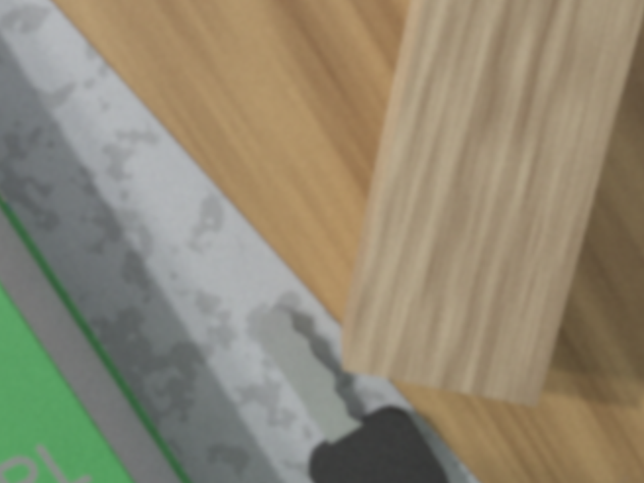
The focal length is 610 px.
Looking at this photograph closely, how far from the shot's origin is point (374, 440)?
0.124 meters

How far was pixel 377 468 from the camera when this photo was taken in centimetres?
12.5

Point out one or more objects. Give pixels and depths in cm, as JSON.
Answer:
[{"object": "block", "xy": [491, 148], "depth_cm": 9.7}, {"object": "key", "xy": [356, 444], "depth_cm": 12.5}]

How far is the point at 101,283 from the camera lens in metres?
0.124

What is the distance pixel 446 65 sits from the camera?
9.5 centimetres

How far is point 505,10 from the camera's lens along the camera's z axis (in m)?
0.094

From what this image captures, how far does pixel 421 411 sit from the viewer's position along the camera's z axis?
12.8cm

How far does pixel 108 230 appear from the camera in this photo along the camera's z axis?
12.2 cm

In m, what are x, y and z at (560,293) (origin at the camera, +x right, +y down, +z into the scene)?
(0.040, 0.009, 0.101)

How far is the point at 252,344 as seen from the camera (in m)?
0.125
